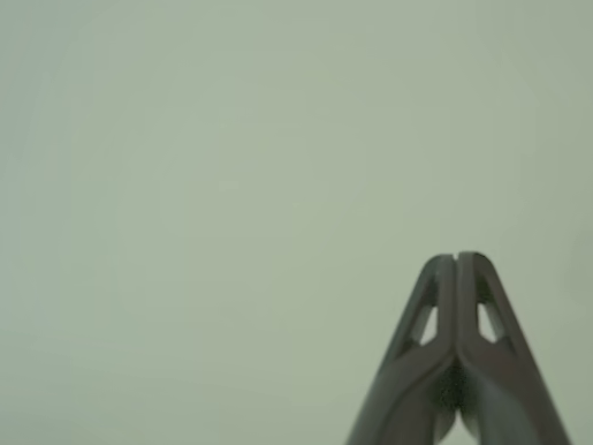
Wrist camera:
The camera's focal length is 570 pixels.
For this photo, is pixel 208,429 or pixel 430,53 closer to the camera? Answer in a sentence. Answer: Checking pixel 208,429 against pixel 430,53, the one with less depth is pixel 430,53.
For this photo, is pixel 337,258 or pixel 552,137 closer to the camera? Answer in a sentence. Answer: Checking pixel 337,258 against pixel 552,137, the one with less depth is pixel 552,137.
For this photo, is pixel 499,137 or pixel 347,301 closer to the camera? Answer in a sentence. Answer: Checking pixel 499,137 against pixel 347,301, the one with less depth is pixel 499,137.
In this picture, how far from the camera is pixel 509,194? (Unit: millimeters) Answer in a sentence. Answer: Along the camera's viewing axis, pixel 509,194 is 615 millimeters out.
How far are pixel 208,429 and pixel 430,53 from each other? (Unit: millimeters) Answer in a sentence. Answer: The distance of pixel 208,429 from pixel 430,53 is about 592 millimeters.
